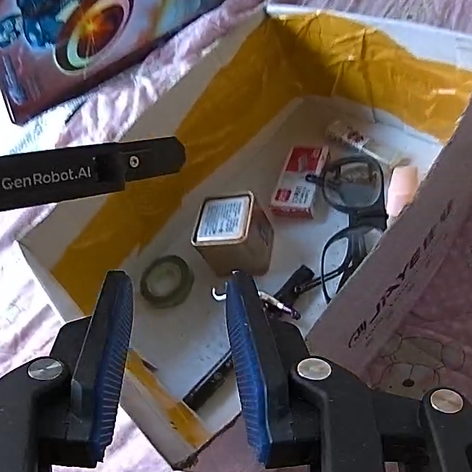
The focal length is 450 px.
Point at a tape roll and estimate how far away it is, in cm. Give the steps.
Position in the image: (167, 280)
Edges: (147, 301), (185, 263)
Size in the image = sqrt((185 - 147)**2 + (301 - 263)**2) = 54 px
Actual size ~ 4.7 cm
Depth = focal length * actual size / size in the image = 450 * 4.7 / 54 = 39.2 cm
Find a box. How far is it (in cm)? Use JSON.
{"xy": [287, 71], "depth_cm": 43.4}
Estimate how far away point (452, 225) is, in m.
0.256
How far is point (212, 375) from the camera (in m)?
0.296
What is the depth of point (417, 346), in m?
0.250
